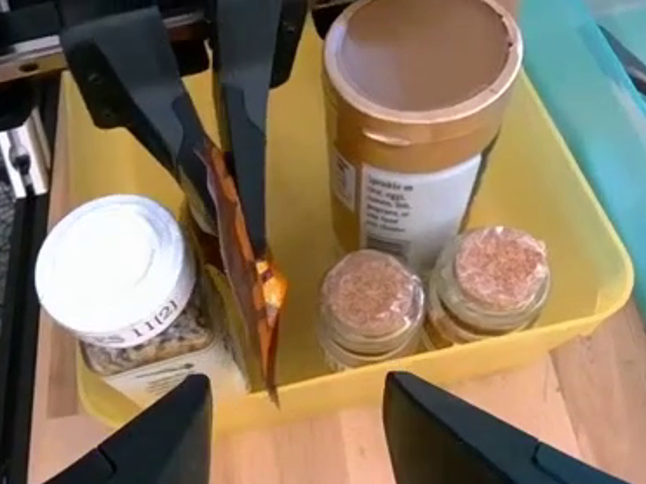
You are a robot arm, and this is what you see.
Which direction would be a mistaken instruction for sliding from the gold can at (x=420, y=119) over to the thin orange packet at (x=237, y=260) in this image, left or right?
Right
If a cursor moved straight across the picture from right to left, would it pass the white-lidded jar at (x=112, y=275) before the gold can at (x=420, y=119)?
No
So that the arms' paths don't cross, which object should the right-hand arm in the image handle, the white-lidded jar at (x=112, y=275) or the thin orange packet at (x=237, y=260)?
The thin orange packet
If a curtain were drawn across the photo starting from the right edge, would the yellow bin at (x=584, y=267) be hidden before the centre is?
Yes
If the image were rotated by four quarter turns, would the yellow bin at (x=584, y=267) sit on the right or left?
Right
